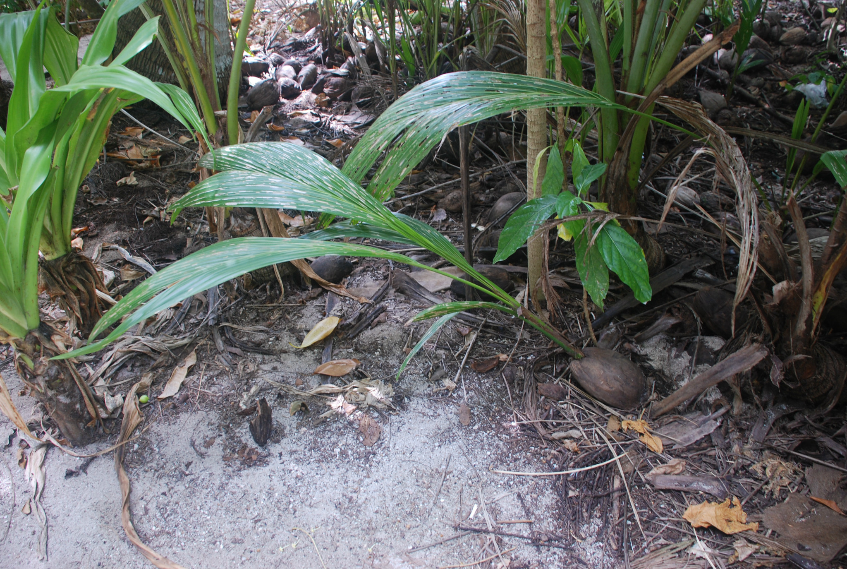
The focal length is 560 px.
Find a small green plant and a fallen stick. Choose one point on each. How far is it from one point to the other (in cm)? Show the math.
Small green plant: at (580, 227), depth ~ 182.3 cm
Fallen stick: at (712, 377), depth ~ 189.3 cm
Difference across the image ~ 68.1 cm
Depth difference = 189.3 - 182.3 = 7.0 cm
Distance = sqrt(difference across the image**2 + depth difference**2) = sqrt(68.1**2 + 7.0**2) = 68.5 cm
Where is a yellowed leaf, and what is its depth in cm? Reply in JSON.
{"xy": [720, 516], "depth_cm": 172.0}
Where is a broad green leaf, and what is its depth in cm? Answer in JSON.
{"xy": [215, 274], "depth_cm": 139.4}
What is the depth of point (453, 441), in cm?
198.3
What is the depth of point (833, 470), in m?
1.80
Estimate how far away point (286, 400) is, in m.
2.12
